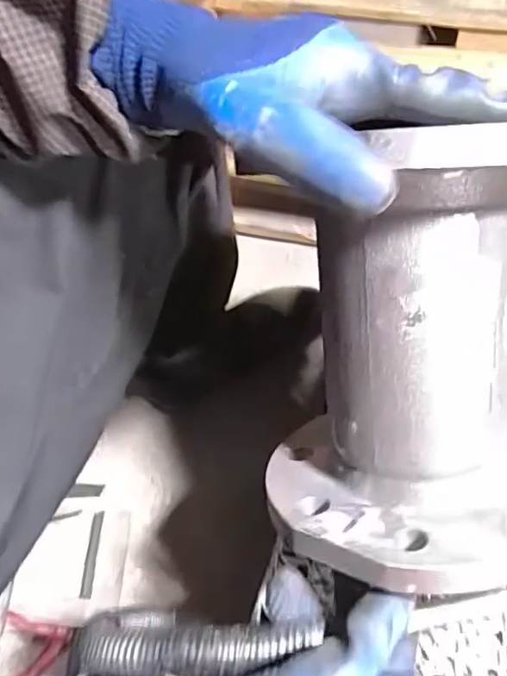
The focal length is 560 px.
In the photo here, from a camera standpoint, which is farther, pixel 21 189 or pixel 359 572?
pixel 21 189

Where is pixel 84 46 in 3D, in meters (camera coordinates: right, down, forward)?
(-0.068, -0.122, 0.241)

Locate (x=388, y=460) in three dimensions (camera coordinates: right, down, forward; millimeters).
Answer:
(76, 66, 304)

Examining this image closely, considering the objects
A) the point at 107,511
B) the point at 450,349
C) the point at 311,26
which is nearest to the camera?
the point at 311,26

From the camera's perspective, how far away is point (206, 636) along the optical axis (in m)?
0.30

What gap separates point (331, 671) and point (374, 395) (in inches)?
5.00

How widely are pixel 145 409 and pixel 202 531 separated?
0.18 meters

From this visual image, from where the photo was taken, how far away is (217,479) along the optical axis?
78.4 cm

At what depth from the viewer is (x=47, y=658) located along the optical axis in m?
0.61

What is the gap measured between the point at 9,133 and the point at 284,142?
0.15m

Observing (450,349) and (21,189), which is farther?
(21,189)

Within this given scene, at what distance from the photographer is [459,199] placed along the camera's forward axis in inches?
10.03

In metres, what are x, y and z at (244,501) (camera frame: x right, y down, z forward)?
(-0.003, 0.214, 0.773)

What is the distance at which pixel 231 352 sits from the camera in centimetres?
72.8

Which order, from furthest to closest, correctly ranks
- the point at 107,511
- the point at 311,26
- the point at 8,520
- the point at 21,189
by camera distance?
1. the point at 107,511
2. the point at 8,520
3. the point at 21,189
4. the point at 311,26

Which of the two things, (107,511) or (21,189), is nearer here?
(21,189)

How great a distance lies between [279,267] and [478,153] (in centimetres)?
59.7

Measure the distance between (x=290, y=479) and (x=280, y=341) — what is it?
373 mm

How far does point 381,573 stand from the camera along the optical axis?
280 millimetres

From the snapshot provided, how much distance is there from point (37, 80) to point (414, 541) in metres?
0.28

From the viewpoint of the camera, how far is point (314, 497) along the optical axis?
0.33 m

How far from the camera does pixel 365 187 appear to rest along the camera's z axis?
205 mm

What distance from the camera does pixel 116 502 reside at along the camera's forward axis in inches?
25.99
